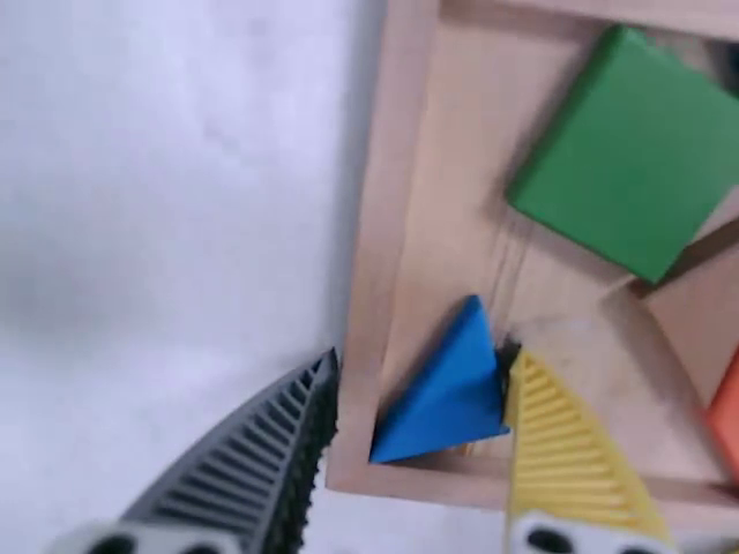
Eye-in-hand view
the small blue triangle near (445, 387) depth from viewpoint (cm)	11.6
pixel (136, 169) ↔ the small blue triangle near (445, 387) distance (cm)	8.0
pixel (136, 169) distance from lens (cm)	10.6
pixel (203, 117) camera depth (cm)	10.1
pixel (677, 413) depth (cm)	12.6
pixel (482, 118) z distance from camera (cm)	10.0
